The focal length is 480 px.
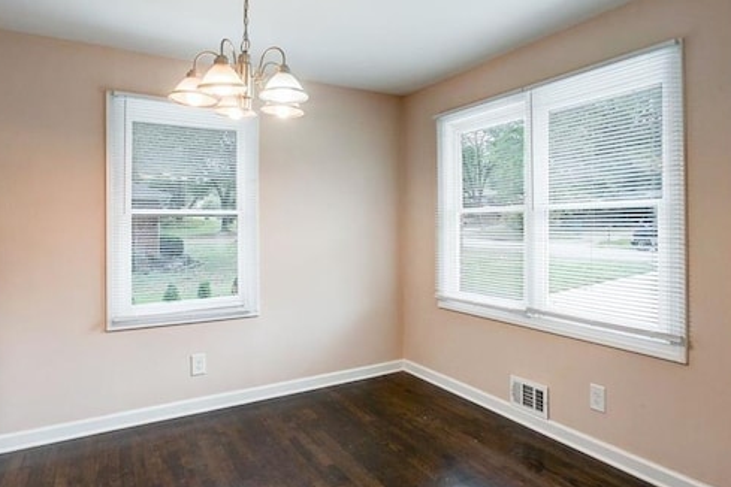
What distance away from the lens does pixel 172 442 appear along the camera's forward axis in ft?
10.1

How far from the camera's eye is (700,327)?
2.26 metres

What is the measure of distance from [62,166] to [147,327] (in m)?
1.17

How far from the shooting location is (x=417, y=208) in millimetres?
4299

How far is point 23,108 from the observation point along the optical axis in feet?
10.1

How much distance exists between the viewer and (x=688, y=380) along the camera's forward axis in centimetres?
230

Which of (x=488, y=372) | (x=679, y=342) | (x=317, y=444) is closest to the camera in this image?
(x=679, y=342)

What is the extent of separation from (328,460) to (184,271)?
1.72m

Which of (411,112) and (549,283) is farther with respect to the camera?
(411,112)

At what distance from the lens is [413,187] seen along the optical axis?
4362 millimetres

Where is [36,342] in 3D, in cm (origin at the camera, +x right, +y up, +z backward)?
(-204, -62, -309)

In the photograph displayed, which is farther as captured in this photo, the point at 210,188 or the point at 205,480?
the point at 210,188

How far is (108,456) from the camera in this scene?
2.91 meters

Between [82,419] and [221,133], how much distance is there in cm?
216

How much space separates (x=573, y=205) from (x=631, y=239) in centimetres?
41

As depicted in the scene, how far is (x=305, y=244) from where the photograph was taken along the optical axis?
402 cm

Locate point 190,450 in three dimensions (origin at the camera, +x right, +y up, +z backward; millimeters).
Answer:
(-1060, -1262, -2955)

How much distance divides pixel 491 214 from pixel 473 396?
4.61ft

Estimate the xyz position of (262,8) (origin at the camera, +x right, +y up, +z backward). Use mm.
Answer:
(-559, 1286, -2715)

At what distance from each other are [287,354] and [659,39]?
3252 mm

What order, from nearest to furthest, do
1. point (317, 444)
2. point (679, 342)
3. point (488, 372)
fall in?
1. point (679, 342)
2. point (317, 444)
3. point (488, 372)

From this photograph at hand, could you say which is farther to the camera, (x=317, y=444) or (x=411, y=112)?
(x=411, y=112)

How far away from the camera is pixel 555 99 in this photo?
9.72 feet
